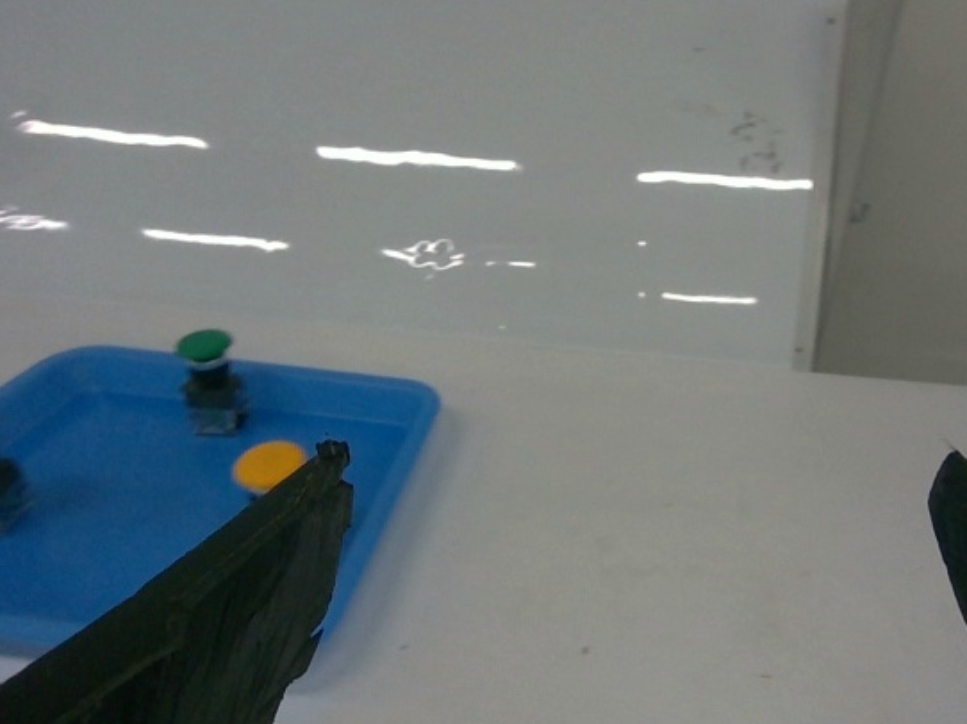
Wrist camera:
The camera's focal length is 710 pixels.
how far left or right do the fingers have to go to be in line with the yellow cap
A: left: 191mm
B: right: 191mm
=> A: left: 191mm
Tell me the along-axis distance from the gripper's tips to the yellow cap.
A: 146mm
B: 234mm
=> B: 234mm
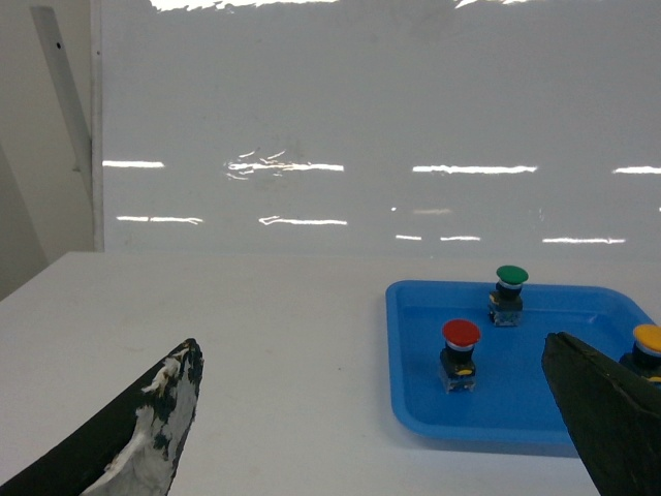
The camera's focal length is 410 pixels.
how far left or right do the fingers have to go to be in line with the round red-capped push button
A: left: 119mm
B: right: 119mm
=> B: right: 119mm
Tell me the along-axis distance from the gripper's tips to the round red-capped push button.
A: 450mm
B: 253mm
=> B: 253mm
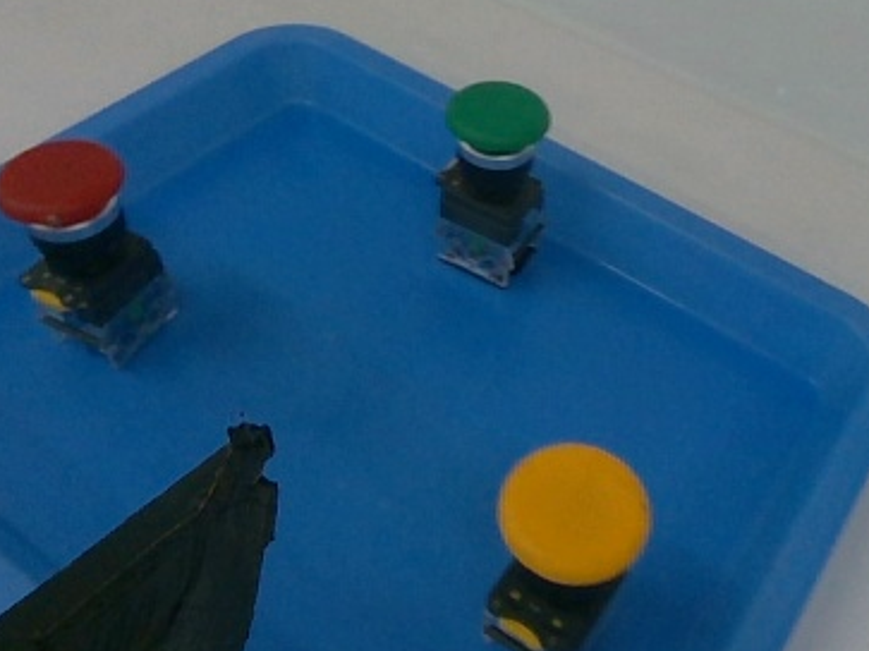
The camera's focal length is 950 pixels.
how far left or right do the fingers have to go to be in line with the yellow button seen at (x=573, y=510)
Use millimeters.
=> left: 11mm
Tell me the along-axis distance from the gripper's tips to the green-capped button seen at (x=499, y=118).
A: 499mm
B: 63mm
C: 126mm
D: 250mm
=> D: 250mm
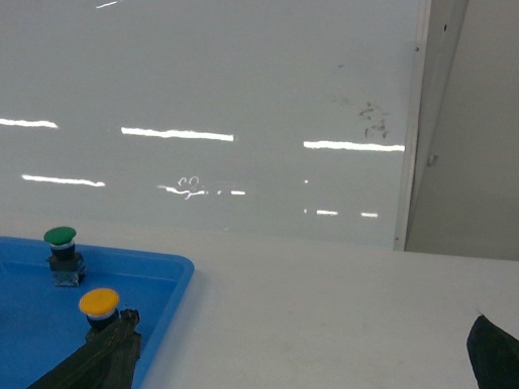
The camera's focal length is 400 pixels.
how far left or right do the fingers have to go to be in line with the yellow cap
A: right: 182mm
B: left: 182mm
=> B: left: 182mm
Tell me the along-axis distance from the gripper's tips to the yellow cap.
A: 52mm
B: 243mm
C: 112mm
D: 526mm
=> B: 243mm
